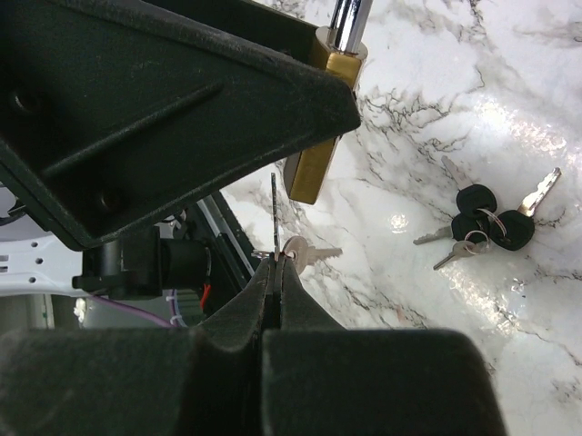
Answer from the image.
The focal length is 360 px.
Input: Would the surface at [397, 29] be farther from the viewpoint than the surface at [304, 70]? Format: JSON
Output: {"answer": true}
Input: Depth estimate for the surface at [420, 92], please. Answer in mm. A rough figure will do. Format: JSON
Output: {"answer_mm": 273}
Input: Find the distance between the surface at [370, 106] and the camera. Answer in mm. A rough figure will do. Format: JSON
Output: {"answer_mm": 306}
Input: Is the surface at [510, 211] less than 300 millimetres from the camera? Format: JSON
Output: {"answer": true}
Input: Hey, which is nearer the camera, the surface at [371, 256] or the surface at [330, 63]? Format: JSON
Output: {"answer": "surface at [330, 63]"}
